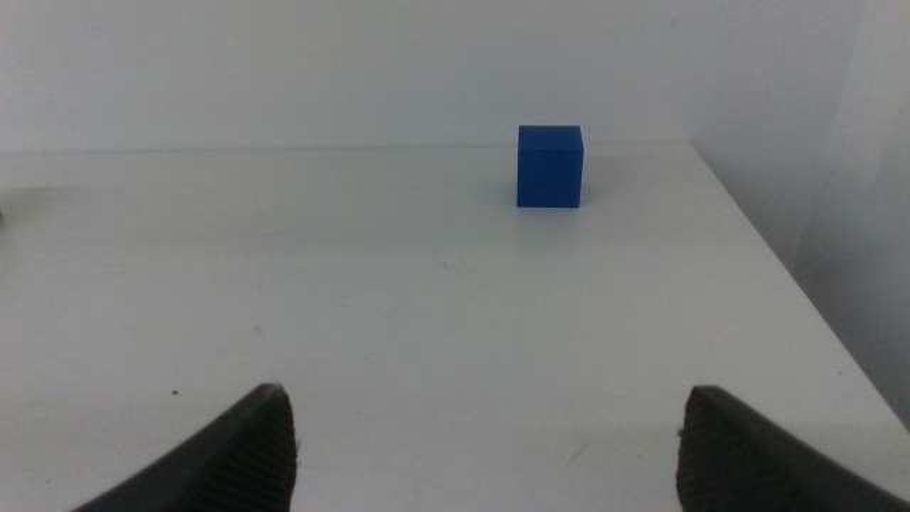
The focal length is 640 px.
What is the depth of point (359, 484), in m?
0.288
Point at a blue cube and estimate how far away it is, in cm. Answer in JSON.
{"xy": [550, 147], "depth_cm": 48.9}
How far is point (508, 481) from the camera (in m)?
0.287
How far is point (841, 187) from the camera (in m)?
0.604
